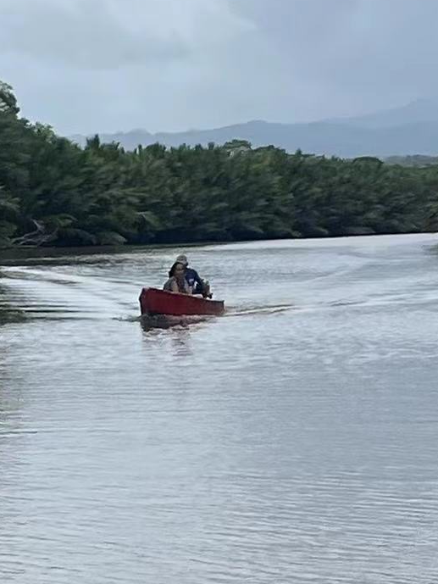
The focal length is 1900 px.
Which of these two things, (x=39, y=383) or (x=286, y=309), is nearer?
(x=39, y=383)

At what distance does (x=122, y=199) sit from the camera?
248 feet

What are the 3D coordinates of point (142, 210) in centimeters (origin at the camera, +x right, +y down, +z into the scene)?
(-317, -338, 7922)

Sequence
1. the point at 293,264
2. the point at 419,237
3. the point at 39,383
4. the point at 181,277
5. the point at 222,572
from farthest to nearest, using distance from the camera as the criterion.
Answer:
the point at 419,237, the point at 293,264, the point at 181,277, the point at 39,383, the point at 222,572

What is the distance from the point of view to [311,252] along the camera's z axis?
64.6 metres

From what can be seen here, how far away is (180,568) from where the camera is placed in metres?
9.65

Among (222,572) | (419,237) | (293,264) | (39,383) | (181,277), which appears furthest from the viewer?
(419,237)

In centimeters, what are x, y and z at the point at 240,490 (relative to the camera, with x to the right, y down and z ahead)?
(14, 129, 1236)

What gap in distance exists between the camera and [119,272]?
48591 millimetres

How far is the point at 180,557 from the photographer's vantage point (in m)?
9.97

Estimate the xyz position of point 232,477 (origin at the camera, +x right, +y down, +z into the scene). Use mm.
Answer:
(93, 1264, 12969)

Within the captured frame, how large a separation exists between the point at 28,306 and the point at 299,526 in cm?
2393

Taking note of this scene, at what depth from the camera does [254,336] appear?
2702 centimetres

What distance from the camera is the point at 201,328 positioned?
28.5m

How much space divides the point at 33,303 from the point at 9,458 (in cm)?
2145

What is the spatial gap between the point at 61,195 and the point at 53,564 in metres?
62.7

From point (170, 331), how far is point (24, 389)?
845cm

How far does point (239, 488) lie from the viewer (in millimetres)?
12429

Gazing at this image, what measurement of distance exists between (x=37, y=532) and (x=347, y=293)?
26748mm

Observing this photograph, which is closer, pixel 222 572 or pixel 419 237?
pixel 222 572

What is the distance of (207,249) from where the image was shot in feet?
232

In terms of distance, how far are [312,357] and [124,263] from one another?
106ft

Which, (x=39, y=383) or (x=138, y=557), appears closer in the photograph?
(x=138, y=557)
